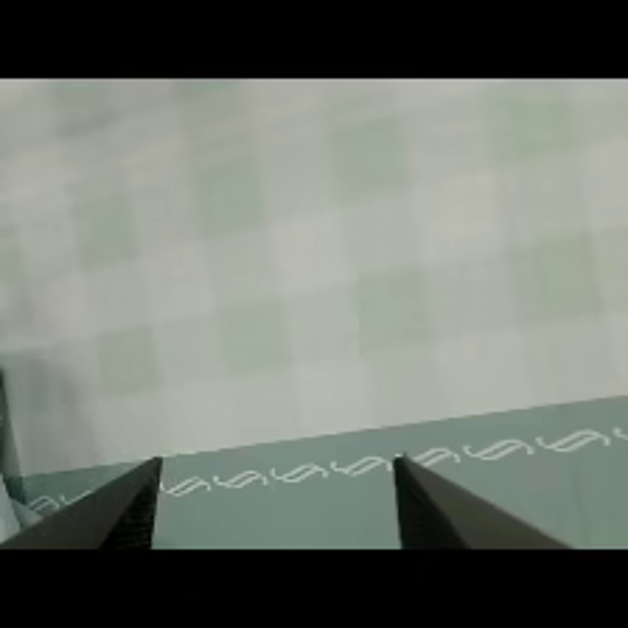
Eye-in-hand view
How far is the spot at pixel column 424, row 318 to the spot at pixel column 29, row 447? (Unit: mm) 266mm
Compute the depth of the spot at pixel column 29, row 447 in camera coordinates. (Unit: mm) 422mm
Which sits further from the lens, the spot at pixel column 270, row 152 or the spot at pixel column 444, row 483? the spot at pixel column 270, row 152
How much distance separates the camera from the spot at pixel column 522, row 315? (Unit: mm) 330mm
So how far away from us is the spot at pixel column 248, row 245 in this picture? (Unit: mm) 368mm
